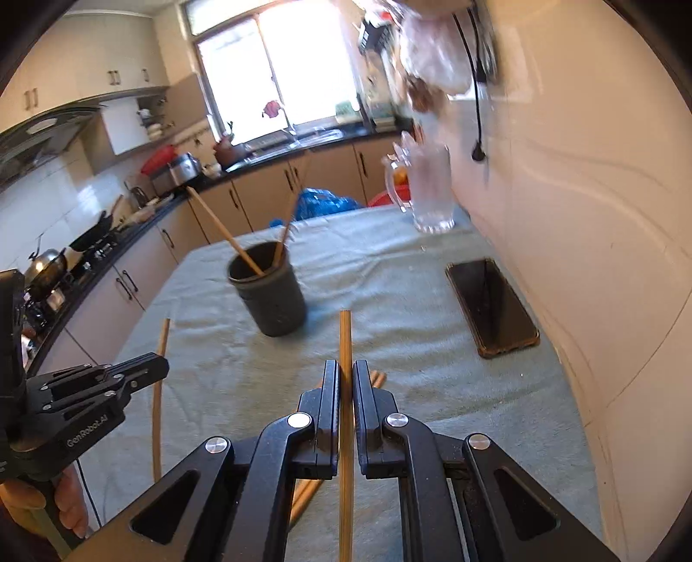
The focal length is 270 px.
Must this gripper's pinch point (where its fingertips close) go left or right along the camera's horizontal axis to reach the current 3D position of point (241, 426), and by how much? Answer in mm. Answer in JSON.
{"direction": "left", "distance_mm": 108}

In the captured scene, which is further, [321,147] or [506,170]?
[321,147]

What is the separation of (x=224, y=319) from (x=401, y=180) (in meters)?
1.026

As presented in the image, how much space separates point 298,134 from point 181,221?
1.015 metres

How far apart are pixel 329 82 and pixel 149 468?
7.082ft

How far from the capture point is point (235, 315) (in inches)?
15.50

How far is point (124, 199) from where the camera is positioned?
1.310 metres

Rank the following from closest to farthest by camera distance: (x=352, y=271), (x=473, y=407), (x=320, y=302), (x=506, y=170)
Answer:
(x=473, y=407), (x=320, y=302), (x=352, y=271), (x=506, y=170)

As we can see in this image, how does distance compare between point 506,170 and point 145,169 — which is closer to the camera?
point 506,170

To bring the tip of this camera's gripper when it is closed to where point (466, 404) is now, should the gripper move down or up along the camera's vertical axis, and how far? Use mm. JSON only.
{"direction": "down", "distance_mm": 64}

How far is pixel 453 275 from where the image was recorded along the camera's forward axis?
0.342m

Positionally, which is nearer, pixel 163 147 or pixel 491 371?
pixel 491 371

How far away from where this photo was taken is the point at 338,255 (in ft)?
1.489

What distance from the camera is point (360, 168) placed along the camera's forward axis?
132.3cm

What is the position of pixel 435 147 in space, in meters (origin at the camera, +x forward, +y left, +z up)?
(0.395, -0.167, 0.267)

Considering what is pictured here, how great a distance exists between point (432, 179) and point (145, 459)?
0.592m

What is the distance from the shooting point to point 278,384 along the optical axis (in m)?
0.283

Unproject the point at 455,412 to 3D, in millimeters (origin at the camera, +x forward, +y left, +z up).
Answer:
(213, -105, -106)

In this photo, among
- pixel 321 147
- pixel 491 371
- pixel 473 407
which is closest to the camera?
pixel 473 407

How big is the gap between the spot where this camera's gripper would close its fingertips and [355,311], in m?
0.216

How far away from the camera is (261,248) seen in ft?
1.083

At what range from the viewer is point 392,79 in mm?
1109

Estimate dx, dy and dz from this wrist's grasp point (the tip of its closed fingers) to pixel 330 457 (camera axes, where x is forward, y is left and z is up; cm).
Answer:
(-6.7, 0.4, -0.7)

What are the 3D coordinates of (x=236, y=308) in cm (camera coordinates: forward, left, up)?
(40.6, 16.8, -1.7)

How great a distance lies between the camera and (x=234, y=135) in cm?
150.4

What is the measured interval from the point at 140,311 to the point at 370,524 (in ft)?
4.257

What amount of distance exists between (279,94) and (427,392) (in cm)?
209.2
